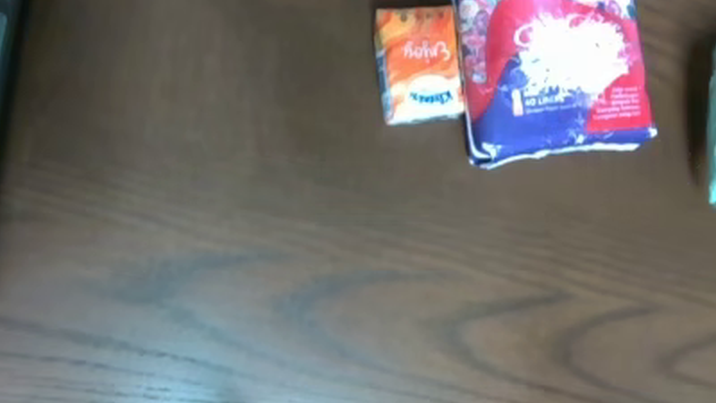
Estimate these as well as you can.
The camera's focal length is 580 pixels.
Query: Estimate the camera's range to the orange packet. Report lengths in centimeters.
Result: 38.9cm
Query: Can you estimate how wide the orange packet actually is? Report lengths in centimeters.
Result: 5.3cm
